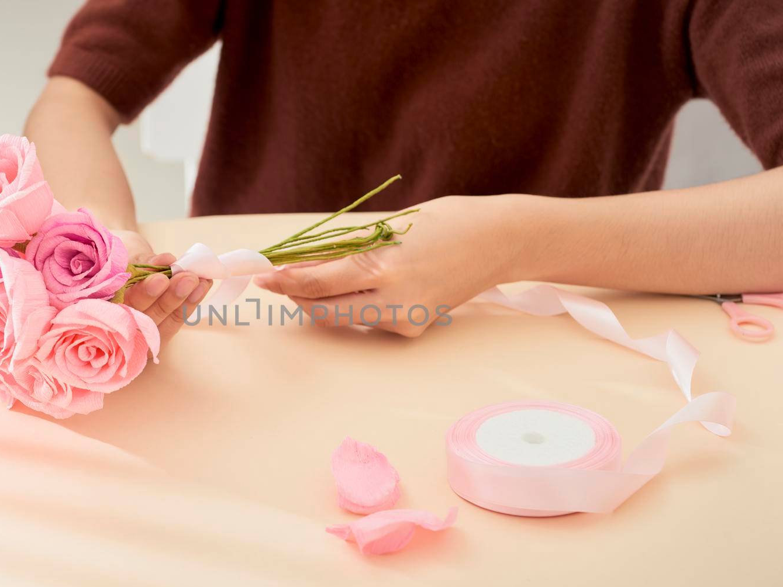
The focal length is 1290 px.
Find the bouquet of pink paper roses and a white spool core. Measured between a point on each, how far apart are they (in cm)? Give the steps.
Bouquet of pink paper roses: pixel (58, 280), depth ≈ 73.0 cm
White spool core: pixel (535, 438), depth ≈ 75.4 cm
Difference in the image plane ≈ 28.8 cm
Depth difference = 75.4 - 73.0 = 2.4 cm
Total distance = sqrt(difference in the image plane^2 + depth difference^2) = sqrt(28.8^2 + 2.4^2) = 28.9 cm
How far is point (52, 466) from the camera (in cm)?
76.3
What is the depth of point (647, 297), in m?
0.97
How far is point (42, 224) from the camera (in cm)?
74.0
